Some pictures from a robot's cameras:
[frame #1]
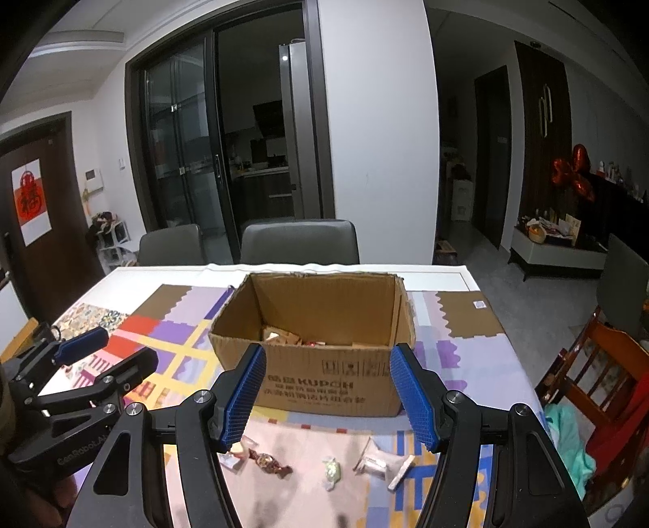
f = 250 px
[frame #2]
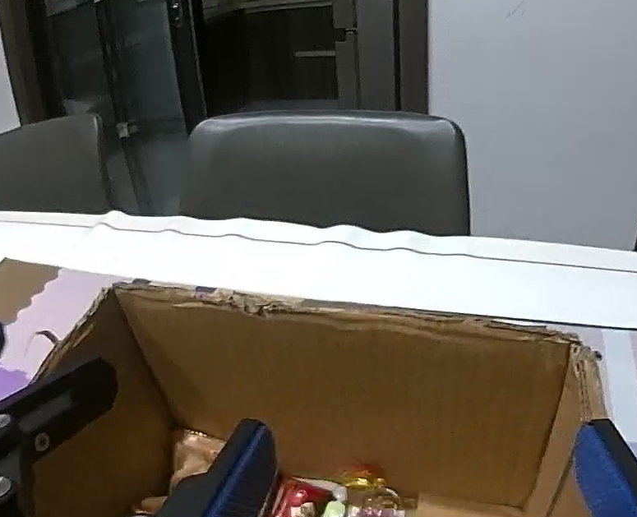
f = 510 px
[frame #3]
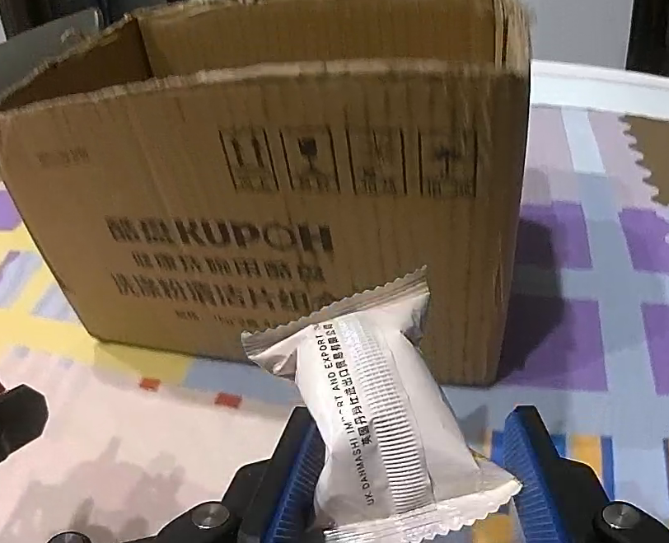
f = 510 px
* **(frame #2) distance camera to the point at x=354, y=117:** 59.2cm.
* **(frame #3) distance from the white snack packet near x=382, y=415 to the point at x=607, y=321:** 19.4cm.
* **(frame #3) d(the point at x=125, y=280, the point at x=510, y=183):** 17.7cm.
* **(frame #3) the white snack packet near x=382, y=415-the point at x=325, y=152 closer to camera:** The white snack packet near x=382, y=415.
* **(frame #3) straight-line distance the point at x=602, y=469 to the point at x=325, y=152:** 16.8cm.
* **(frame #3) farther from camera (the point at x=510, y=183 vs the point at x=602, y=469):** The point at x=602, y=469.
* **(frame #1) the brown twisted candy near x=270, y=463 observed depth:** 24.4cm.
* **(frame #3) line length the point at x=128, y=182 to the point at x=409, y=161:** 10.9cm.
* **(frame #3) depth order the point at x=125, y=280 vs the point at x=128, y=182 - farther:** The point at x=125, y=280.
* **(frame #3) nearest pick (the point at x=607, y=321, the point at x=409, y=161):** The point at x=409, y=161.
